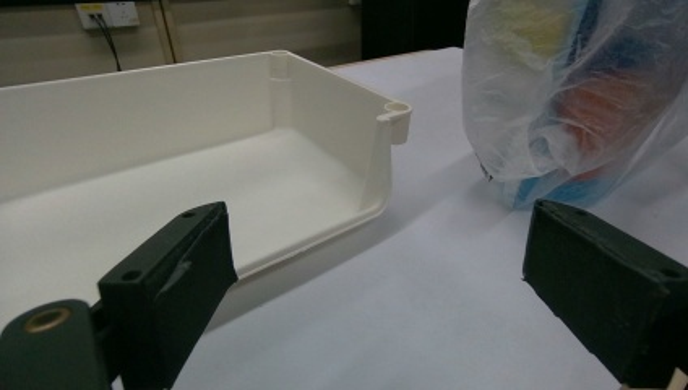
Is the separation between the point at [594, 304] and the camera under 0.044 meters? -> nope
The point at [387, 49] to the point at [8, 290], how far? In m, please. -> about 1.541 meters
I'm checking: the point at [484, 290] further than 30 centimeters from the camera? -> nope
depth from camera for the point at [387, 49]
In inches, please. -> about 60.3 inches
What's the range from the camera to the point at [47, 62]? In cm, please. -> about 115.0 centimeters
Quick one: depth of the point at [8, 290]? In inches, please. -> about 8.2 inches
